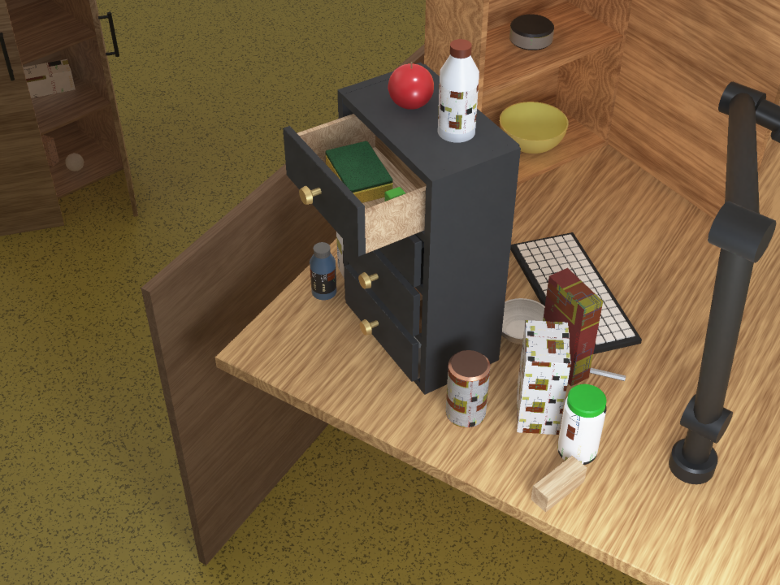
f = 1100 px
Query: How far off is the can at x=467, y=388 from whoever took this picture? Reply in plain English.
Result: About 5.6ft from the camera.
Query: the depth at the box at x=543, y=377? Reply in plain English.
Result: 5.5ft.
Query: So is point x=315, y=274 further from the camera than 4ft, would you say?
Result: yes
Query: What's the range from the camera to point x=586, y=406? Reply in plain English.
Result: Looks like 5.4ft.
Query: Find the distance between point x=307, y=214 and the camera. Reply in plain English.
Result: Roughly 7.4ft from the viewpoint.
